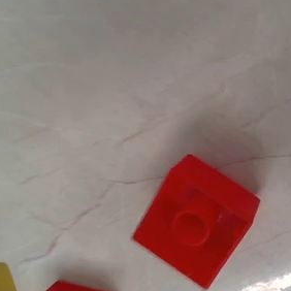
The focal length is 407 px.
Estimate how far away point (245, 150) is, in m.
0.149
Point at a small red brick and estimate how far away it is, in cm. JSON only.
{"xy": [195, 221], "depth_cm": 13.7}
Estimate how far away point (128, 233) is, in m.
0.169
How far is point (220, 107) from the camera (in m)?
0.148
